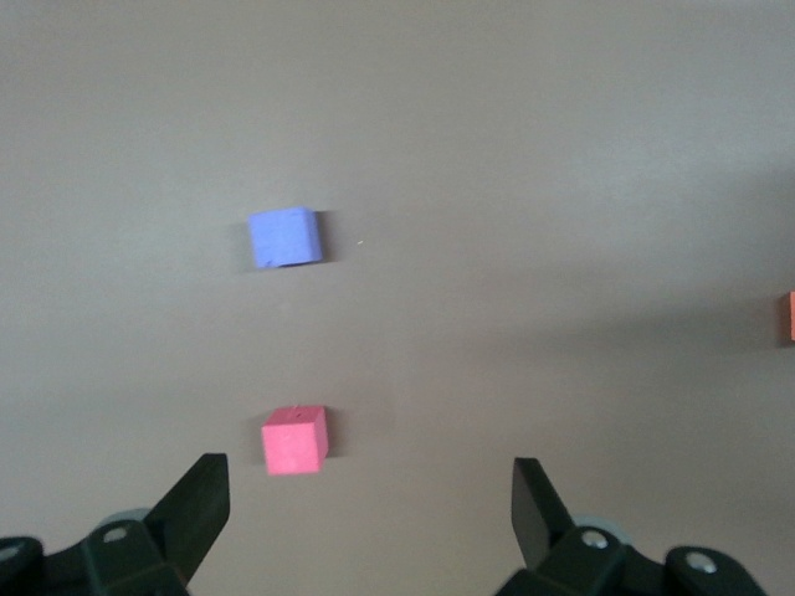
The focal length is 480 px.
**Question:** How far is the purple-blue cube @ [283, 237] displaced vertically from the end effector's aim, in the end effector frame? Reply in plain English.
**Answer:** Target offset 0.10 m up.

**Question:** How far ahead along the tool axis is the red-pink cube @ [295, 440] from the TCP? Reply in plain English.
**Answer:** 0.37 m ahead.

**Question:** The gripper must shift which way to line up with the purple-blue cube @ [283, 237], left or right? Reply in plain English.
**Answer:** Left, that's it.

**Question:** Work out how far left or right the red-pink cube @ [295, 440] is from the claw. Reply in plain English.
**Answer:** Close to 0.11 m left.

**Question:** In the approach direction, what's the distance between the fingertips and the purple-blue cube @ [283, 237]? Reply in plain English.
**Answer:** 0.37 m more.

